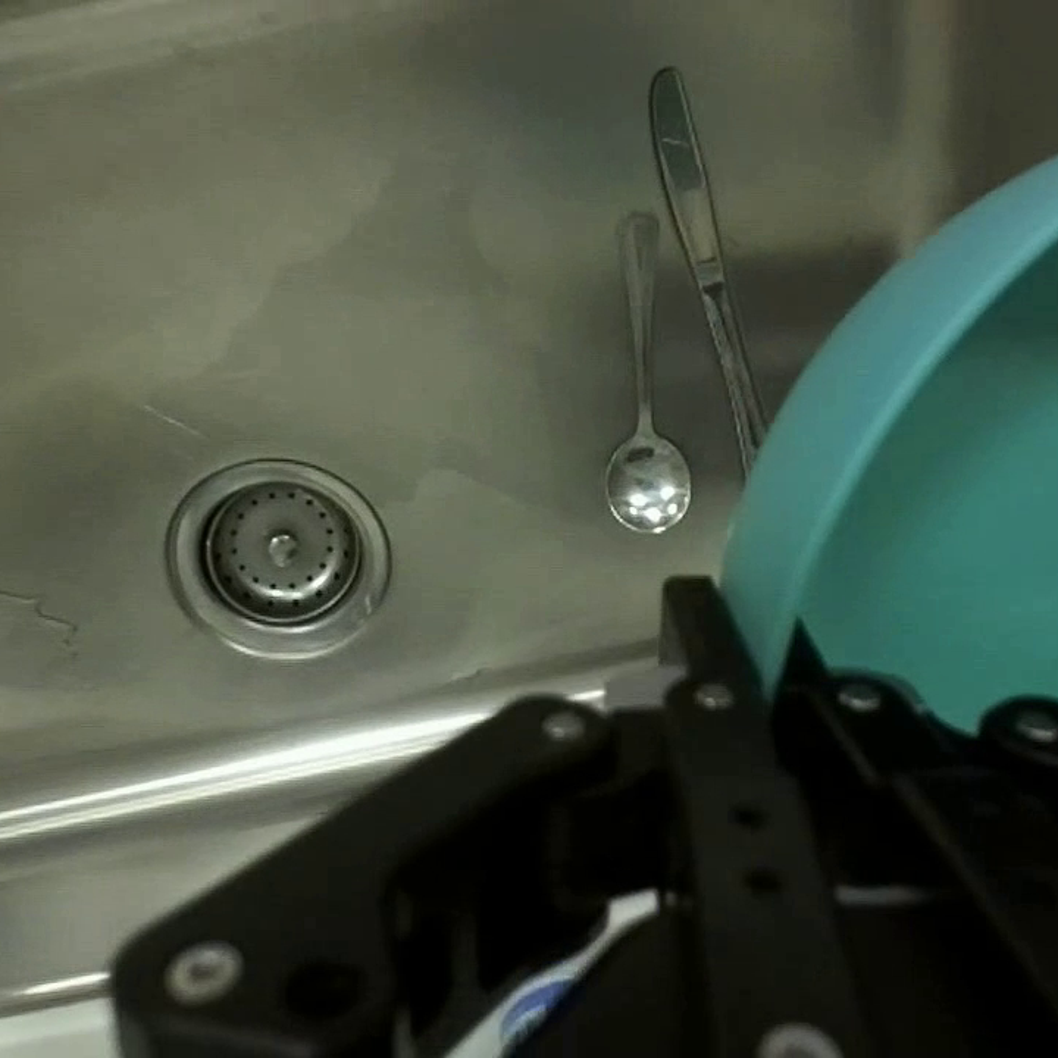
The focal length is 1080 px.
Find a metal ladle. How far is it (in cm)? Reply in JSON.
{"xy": [650, 475], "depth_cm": 53.9}
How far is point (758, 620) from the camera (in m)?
0.149
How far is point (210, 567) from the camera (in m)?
0.572
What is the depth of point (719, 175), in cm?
48.8
